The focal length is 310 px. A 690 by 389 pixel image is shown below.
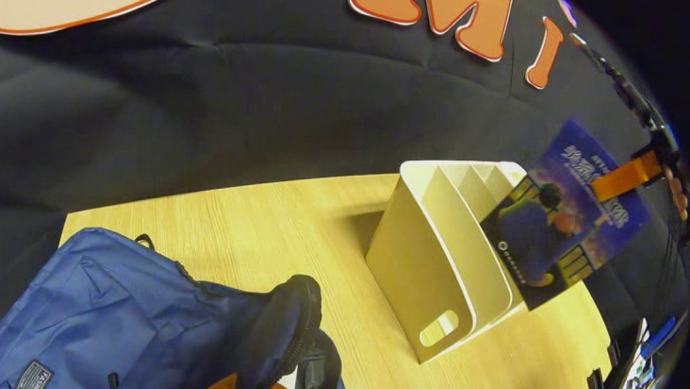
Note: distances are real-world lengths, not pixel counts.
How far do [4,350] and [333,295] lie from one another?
43.4cm

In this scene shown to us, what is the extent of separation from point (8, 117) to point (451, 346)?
65.7 cm

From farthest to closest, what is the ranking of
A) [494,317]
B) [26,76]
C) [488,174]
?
[488,174]
[494,317]
[26,76]

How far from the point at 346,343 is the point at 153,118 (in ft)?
1.462

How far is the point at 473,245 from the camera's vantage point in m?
0.403

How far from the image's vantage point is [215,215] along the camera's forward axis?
49.8 cm

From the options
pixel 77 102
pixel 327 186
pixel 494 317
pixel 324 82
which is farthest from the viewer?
pixel 327 186

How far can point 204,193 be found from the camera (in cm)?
53.4

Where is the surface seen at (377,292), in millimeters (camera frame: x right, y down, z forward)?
(58, 172, 463)

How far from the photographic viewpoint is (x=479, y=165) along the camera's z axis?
1.664 ft

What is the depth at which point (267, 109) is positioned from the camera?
0.424 meters

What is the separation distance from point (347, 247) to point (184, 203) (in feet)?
1.027

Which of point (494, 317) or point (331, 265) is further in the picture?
point (331, 265)

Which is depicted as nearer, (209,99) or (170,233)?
(209,99)

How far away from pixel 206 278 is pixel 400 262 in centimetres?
28.7

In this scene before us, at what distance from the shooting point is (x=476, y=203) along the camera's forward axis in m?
0.500

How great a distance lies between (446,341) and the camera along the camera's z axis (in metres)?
0.330

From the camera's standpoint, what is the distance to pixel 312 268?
0.465 meters

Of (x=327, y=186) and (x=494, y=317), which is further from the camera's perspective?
(x=327, y=186)

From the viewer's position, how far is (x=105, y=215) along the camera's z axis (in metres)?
0.415

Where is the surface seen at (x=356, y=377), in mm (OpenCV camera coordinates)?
(34, 264, 333)

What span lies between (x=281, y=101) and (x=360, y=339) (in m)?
0.403

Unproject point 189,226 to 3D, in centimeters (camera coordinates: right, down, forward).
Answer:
(-26.3, 5.5, 46.3)
